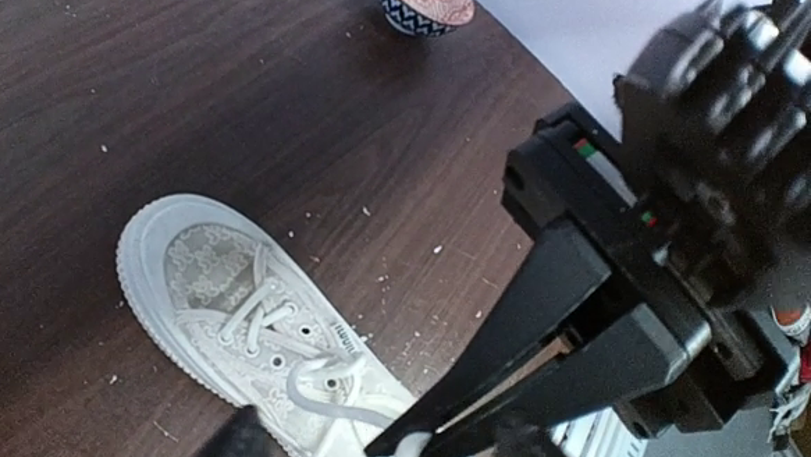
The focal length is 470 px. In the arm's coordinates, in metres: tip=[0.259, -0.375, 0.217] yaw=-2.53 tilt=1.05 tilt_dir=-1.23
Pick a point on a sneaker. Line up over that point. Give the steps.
Sneaker: pixel (219, 296)
Where the gripper would land: (240, 438)
Error right in the picture ≈ -0.026 m
Error up in the picture ≈ 0.078 m
Picture right, in the arm's axes = (cos(yaw), sin(yaw)) = (cos(-2.53), sin(-2.53)) = (-0.819, -0.574)
Picture up, in the arm's axes = (-sin(yaw), cos(yaw)) = (0.574, -0.819)
Move = error right × picture right + error up × picture up = -0.026 × (-0.819, -0.574) + 0.078 × (0.574, -0.819) = (0.066, -0.049) m
Target = tip + move = (0.259, -0.375) + (0.066, -0.049) = (0.325, -0.424) m
Distance to move = √(0.066² + (-0.049)²) = 0.082 m
Already lined up (within 0.02 m)? 0.082 ≥ 0.02, so no
